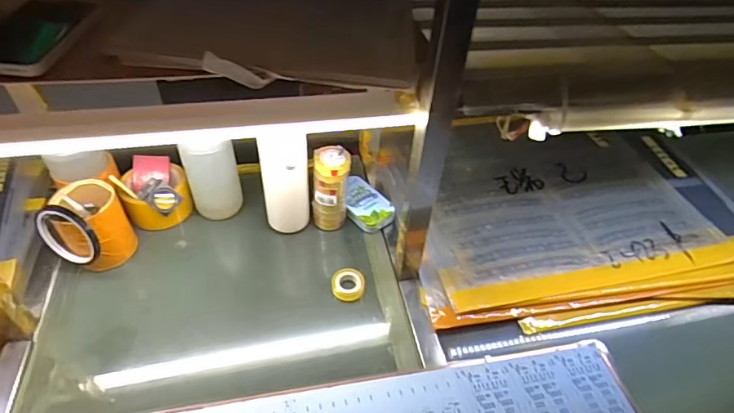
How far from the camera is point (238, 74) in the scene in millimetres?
436

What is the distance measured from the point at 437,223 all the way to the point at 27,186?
0.66 metres

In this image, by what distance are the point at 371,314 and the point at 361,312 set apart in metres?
0.01

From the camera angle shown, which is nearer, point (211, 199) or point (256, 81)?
point (256, 81)

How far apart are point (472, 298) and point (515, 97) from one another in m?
0.28

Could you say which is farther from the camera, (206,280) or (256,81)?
(206,280)

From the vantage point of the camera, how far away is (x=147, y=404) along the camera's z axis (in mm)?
543

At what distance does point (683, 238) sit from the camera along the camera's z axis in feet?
2.38

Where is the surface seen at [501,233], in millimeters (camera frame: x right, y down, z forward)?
(209, 42, 710)

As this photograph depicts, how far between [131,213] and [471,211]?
0.53m

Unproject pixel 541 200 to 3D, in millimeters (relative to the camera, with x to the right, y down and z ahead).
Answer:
(297, -10, 776)

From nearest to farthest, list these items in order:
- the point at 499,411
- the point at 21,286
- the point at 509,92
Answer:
the point at 509,92, the point at 499,411, the point at 21,286

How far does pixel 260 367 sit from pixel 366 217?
0.27 metres

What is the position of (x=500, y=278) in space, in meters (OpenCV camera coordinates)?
(0.193, 0.104, 0.659)

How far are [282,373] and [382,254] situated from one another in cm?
22.6

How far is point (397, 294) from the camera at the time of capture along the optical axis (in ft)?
2.14

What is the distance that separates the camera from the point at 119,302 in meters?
0.66

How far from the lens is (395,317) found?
0.63 m

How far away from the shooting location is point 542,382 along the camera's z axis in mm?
576

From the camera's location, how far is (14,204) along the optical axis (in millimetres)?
700

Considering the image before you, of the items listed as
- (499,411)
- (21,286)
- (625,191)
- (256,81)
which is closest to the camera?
(256,81)

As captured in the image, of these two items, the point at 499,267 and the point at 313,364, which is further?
the point at 499,267

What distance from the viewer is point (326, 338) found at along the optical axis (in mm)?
615
